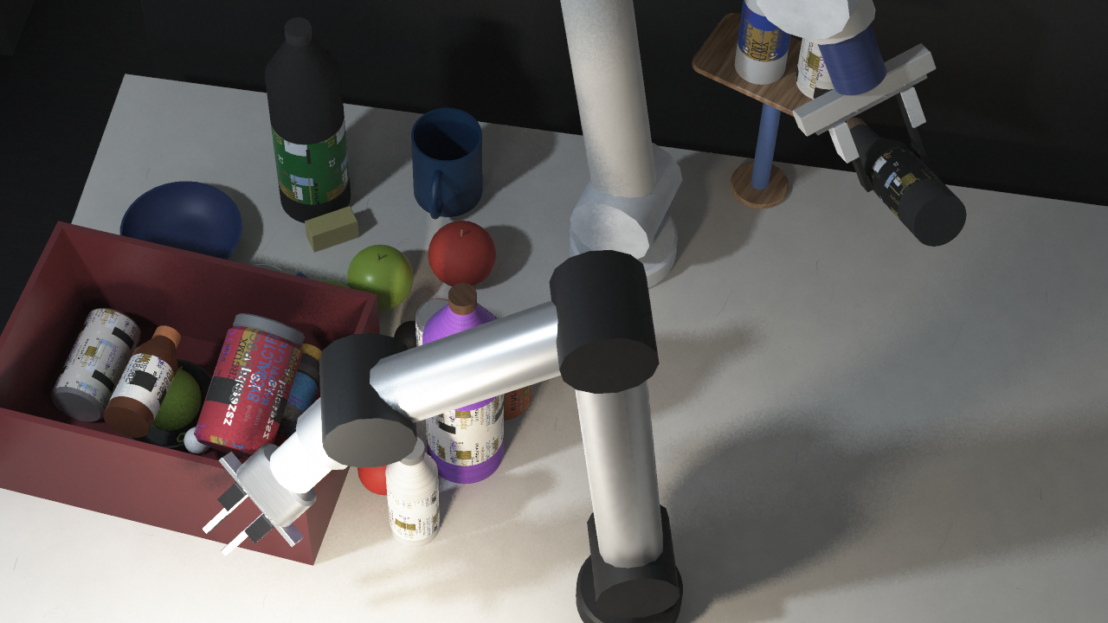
**Which is farther away in this picture, the spot at column 248, row 204 or the spot at column 350, row 390? Reply in plain English.**
Looks like the spot at column 248, row 204.

**Quick one: depth of the bottle at column 307, row 125? Reply in plain English.**
Maybe 255 cm.

**the depth at the spot at column 224, row 614? Reply in plain English.**
I'd say 239 cm.

**How much distance lies between the bottle at column 307, row 125 and the block at column 331, row 228, point to point? Reply in plain English.**
That's roughly 16 cm.

**If I drew a straight line from the spot at column 428, row 163 to the spot at column 224, row 614, how long would it be? Reply in plain English.**
Somewhere around 61 cm.

